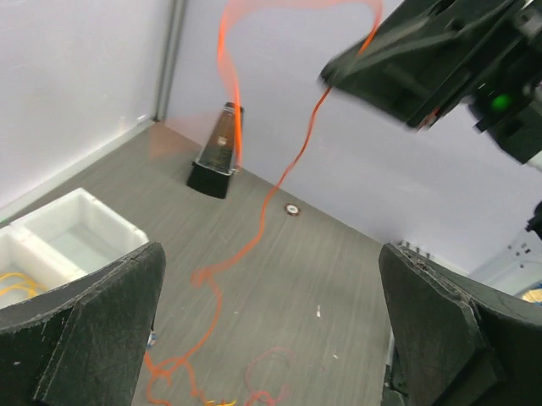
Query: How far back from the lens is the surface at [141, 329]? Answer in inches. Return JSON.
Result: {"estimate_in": 5}
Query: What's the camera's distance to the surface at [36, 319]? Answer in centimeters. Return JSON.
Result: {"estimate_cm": 7}
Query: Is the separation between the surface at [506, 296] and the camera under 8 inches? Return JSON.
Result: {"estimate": true}
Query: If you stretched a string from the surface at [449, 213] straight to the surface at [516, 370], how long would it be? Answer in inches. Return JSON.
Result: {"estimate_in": 35}
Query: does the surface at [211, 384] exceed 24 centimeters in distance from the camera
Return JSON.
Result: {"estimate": true}
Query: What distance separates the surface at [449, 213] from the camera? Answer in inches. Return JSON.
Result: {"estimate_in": 34}
